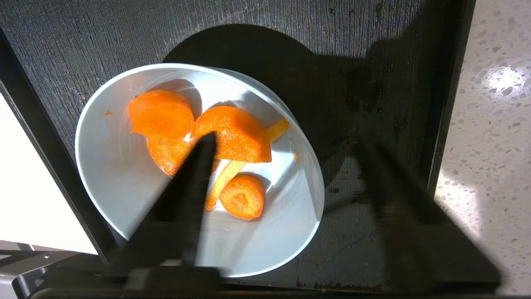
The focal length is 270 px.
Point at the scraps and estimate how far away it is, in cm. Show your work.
Pixel: (232, 137)
Edge pixels: (193, 128), (269, 138)
Apparent span = √((269 - 193)² + (138 - 128)²) = 77 px
Physical span ≈ 4.2 cm
Distance from the camera = focal length · physical span / apparent span = 270 · 4.2 / 77 = 14.7 cm
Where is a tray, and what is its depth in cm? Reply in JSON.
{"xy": [353, 49], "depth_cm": 13.2}
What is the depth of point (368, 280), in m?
0.21
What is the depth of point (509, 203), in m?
0.17
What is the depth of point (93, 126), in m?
0.12
